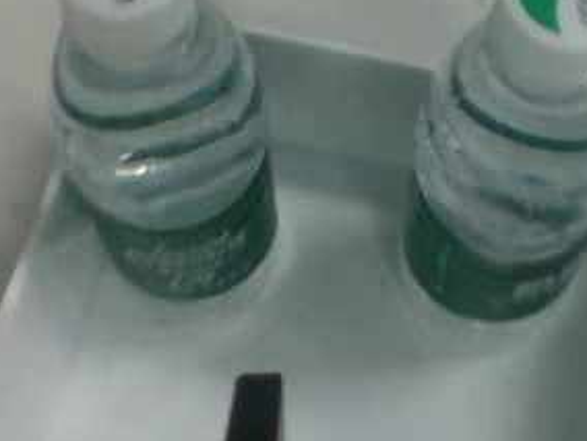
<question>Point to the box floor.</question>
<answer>(368,394)</answer>
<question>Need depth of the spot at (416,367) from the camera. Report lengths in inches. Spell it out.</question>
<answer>Seventeen inches</answer>
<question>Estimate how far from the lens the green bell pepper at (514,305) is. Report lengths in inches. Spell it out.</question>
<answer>Not visible</answer>
